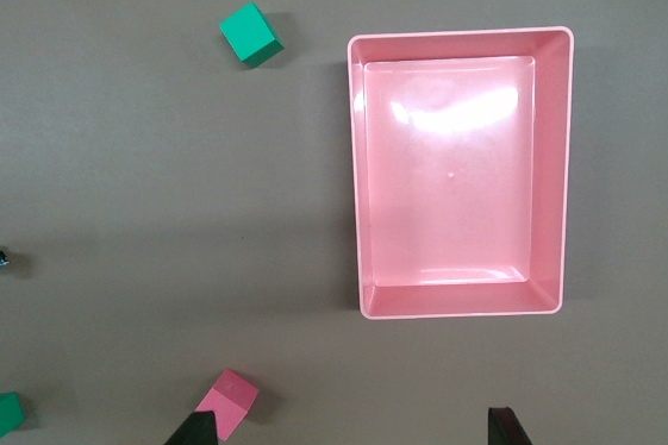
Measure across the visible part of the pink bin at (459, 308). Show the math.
Real span: about 32.8 cm
Edges: (459, 32), (470, 315)
Span in the image = sqrt((470 - 459)^2 + (315 - 32)^2) = 283 px
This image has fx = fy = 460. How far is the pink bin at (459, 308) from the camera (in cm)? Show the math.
Distance = focal length * real span / span in the image = 460 * 32.8 / 283 = 53.3 cm
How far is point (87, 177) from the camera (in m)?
0.626
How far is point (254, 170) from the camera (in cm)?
62.0
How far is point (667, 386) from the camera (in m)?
0.677
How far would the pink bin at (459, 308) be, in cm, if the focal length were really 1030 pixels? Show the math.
Distance = focal length * real span / span in the image = 1030 * 32.8 / 283 = 119.4 cm
